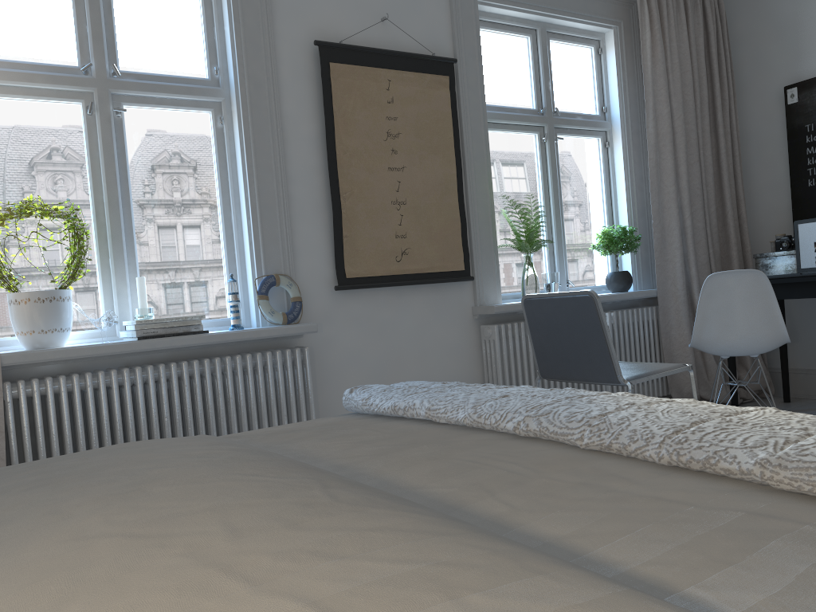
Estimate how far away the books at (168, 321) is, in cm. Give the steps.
Endpoints: (123, 324), (203, 319)
Real span ≈ 31.9 cm
Apparent span = √((203 − 123)² + (324 − 319)²) = 80 px
Focal length ≈ 710 px
Depth = focal length × real span / apparent span = 710 × 31.9 / 80 = 283.1 cm
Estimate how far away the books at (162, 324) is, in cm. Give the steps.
Endpoints: (124, 325), (201, 321)
Real span ≈ 30.8 cm
Apparent span = √((201 − 124)² + (325 − 321)²) = 77 px
Depth = focal length × real span / apparent span = 710 × 30.8 / 77 = 284.0 cm
